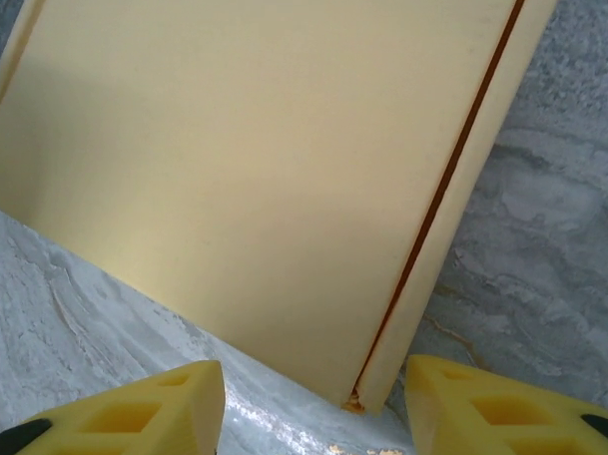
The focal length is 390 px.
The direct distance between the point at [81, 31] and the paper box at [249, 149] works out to 7.3 cm.
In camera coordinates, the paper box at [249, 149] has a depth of 9.6 cm.
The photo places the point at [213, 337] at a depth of 14.0 cm.
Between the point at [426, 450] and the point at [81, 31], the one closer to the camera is the point at [426, 450].
